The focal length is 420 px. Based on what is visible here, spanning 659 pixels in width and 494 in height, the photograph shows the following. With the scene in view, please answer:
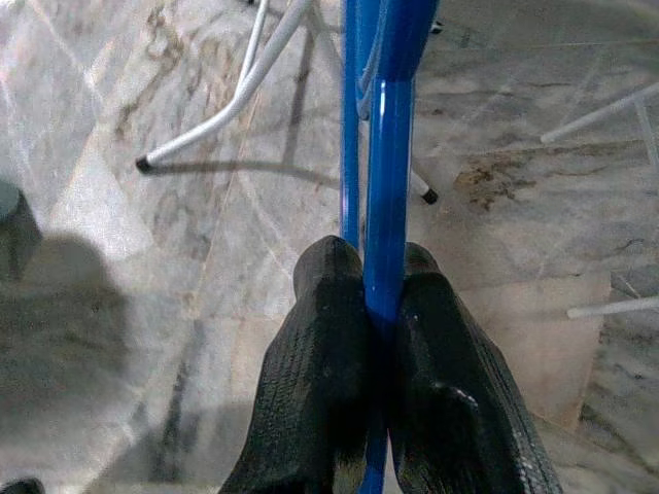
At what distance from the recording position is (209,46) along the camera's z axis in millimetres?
953

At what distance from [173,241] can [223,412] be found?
0.321 meters

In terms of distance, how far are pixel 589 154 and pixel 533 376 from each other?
52.1 centimetres

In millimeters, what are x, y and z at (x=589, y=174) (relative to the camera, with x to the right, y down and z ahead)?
(579, -150, 923)

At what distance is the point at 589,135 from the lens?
955mm

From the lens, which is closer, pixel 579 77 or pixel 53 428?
pixel 53 428

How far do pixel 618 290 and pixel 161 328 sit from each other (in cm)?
89.1

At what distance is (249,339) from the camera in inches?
28.93

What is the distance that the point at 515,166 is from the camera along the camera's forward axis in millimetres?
909

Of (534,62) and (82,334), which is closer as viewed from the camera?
(82,334)

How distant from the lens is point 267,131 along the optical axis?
0.880 m

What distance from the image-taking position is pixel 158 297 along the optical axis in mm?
746

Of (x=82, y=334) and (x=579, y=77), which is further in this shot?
(x=579, y=77)

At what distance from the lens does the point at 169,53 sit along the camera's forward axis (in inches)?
36.91

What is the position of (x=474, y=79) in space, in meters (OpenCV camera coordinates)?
(0.341, -0.380, 0.975)

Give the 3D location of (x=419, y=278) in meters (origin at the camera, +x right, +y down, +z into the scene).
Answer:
(0.015, 0.006, 0.070)

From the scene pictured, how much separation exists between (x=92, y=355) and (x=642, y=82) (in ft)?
4.432

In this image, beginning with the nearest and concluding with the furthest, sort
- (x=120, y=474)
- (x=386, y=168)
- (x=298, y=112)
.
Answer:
1. (x=386, y=168)
2. (x=120, y=474)
3. (x=298, y=112)

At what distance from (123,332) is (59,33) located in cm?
70.3

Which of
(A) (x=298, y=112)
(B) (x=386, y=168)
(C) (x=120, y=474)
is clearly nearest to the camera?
(B) (x=386, y=168)

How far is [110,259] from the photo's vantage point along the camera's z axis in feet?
2.506

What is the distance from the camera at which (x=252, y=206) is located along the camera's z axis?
82.1 cm

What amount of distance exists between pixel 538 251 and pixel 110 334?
827mm
